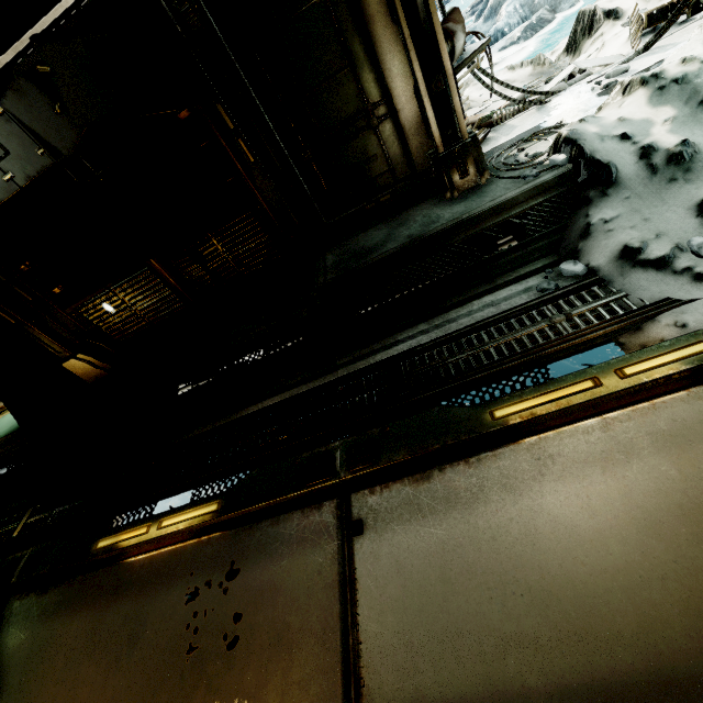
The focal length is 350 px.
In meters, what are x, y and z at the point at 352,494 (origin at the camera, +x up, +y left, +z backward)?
(-0.98, 0.00, -2.40)

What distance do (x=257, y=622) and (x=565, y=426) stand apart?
2173 mm

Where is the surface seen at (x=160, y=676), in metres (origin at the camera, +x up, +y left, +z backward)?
(-2.00, 1.18, -2.17)

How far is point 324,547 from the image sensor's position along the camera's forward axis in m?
2.24

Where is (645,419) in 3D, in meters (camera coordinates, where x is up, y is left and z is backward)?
(-0.36, -1.58, -1.89)

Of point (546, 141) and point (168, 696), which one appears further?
point (546, 141)

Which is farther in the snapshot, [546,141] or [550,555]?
[546,141]

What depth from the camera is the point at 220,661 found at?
2.07 m

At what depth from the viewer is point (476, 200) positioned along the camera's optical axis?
3.36 meters

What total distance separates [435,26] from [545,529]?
375cm

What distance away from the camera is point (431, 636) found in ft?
5.57

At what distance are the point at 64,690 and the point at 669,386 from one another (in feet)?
14.2

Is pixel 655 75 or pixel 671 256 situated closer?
pixel 671 256

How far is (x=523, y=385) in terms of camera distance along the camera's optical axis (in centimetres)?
243

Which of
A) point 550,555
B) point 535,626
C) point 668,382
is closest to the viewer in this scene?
point 535,626

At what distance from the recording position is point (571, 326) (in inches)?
98.0

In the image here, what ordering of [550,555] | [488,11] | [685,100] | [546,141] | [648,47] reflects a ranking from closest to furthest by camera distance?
1. [550,555]
2. [685,100]
3. [546,141]
4. [648,47]
5. [488,11]

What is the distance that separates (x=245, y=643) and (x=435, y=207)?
389 cm

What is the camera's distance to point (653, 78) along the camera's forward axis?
288 cm

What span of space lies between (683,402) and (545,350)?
2.46 ft

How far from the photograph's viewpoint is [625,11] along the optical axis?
5250 mm

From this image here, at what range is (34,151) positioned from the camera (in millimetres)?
3457

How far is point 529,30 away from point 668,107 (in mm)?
11405
